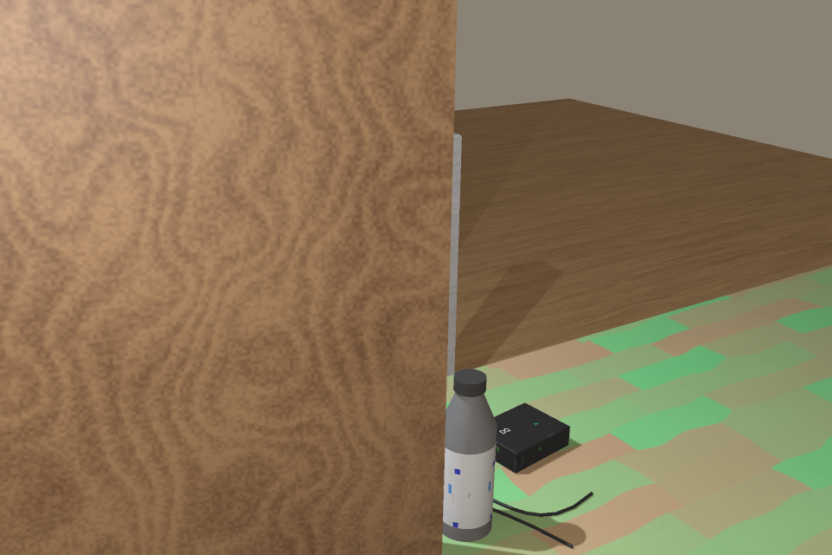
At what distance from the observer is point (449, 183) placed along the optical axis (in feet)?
1.351

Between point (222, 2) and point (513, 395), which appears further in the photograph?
point (513, 395)

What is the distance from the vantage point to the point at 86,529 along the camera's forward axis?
41.1cm

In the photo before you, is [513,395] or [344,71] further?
[513,395]

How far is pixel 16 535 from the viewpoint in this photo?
399mm

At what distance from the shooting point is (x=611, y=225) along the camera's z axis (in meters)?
3.715

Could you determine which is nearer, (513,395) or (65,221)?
(65,221)

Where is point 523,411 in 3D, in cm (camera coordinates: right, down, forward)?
(12.4, 15.5, 99.3)

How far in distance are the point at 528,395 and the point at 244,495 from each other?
688 millimetres

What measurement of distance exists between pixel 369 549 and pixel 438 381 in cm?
10.5

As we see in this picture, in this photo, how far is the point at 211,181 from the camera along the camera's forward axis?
1.222 ft

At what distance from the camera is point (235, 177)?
14.77 inches

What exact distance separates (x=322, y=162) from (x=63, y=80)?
4.39 inches

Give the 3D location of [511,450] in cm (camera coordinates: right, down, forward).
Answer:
(10.3, 18.5, 91.8)

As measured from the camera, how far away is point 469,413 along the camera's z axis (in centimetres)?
77.5

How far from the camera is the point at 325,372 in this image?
42.5 centimetres

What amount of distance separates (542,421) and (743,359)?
0.376 meters
